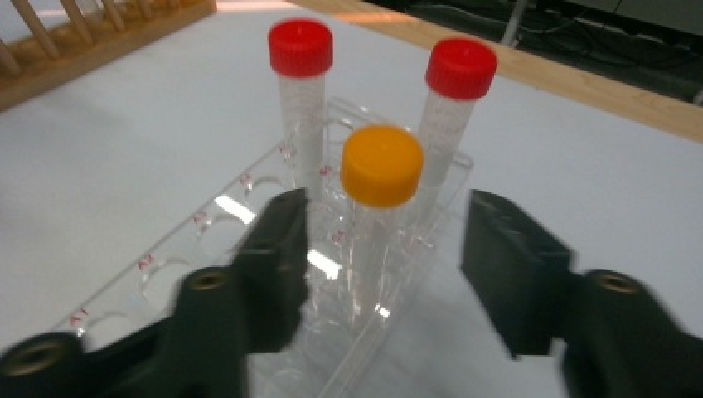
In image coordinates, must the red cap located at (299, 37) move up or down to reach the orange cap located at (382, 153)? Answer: down
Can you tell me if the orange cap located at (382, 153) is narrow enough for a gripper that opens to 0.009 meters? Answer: Nope
